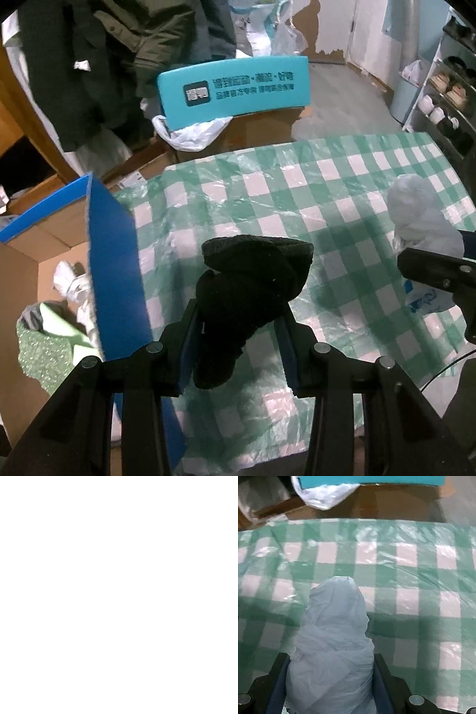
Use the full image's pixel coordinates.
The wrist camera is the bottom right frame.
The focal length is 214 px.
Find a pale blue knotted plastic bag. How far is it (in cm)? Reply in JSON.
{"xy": [334, 655], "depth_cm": 9.7}
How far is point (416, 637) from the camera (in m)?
0.25
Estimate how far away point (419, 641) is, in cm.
24.8
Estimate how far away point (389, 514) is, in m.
0.54
